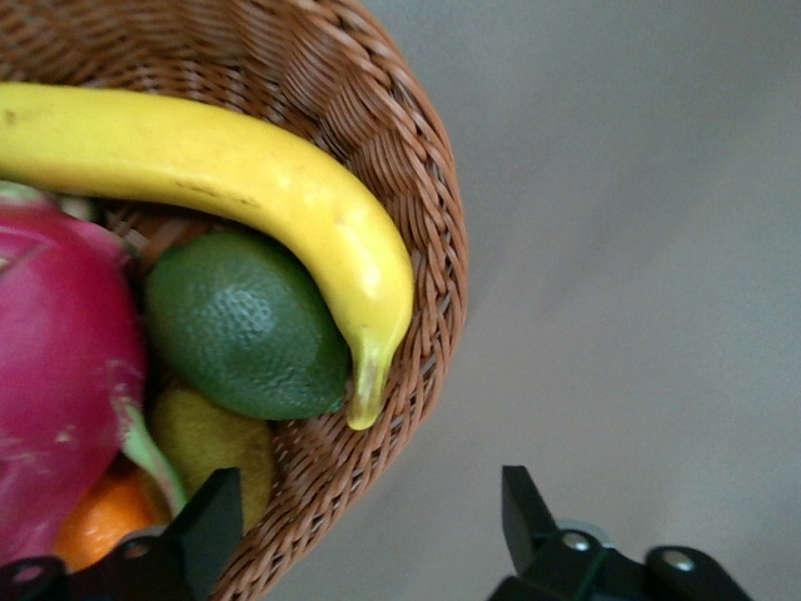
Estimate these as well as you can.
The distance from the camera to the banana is 15cm.
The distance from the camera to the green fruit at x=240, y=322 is 16cm.
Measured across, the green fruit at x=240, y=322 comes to 5cm.
